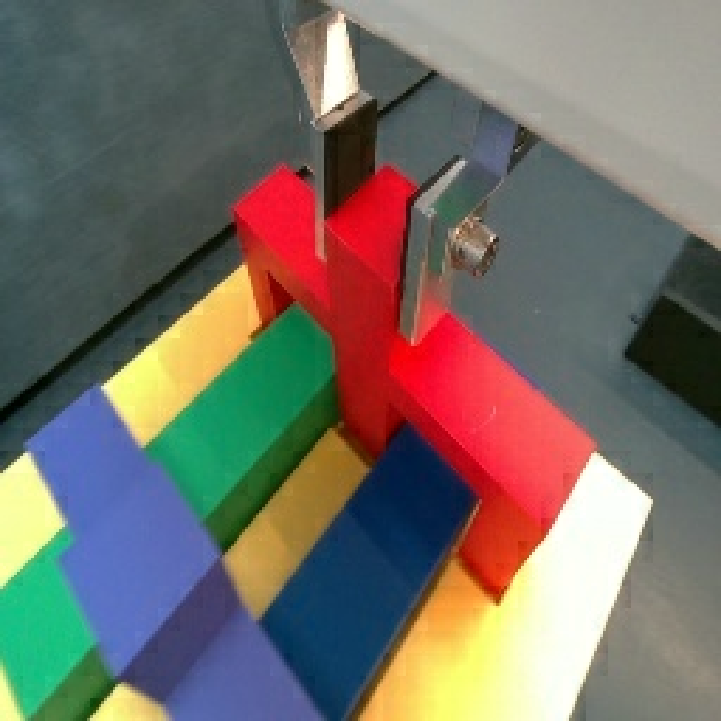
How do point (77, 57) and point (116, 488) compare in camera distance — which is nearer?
point (116, 488)

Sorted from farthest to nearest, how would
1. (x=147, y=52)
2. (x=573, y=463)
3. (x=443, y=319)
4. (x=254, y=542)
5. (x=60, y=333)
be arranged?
1. (x=147, y=52)
2. (x=60, y=333)
3. (x=254, y=542)
4. (x=443, y=319)
5. (x=573, y=463)

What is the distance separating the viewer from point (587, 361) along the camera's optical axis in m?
0.309

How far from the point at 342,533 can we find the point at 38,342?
0.240 meters

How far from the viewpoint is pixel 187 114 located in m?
0.330

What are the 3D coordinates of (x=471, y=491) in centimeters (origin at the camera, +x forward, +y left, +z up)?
(16.3, -4.4, -3.6)

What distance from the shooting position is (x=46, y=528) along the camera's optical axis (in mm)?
192

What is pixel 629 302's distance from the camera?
1.103 feet

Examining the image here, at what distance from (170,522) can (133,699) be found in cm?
8.2

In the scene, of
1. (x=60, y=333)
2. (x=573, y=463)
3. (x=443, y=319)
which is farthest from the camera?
(x=60, y=333)

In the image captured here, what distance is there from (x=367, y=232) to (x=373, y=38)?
355mm

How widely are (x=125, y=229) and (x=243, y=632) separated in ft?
0.821

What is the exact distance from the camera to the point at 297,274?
6.92 inches

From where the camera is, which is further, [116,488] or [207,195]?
[207,195]

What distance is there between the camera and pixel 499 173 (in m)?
0.100

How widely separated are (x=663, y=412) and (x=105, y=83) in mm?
413

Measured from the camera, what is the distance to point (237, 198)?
35.5cm

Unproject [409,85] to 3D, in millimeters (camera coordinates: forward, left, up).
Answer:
(462, -61, 219)

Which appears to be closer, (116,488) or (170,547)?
(170,547)

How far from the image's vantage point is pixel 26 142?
0.276 m

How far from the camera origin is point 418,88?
0.477 metres

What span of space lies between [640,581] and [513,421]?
160 millimetres

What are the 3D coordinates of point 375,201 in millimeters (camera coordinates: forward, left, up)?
(143, -8, 39)
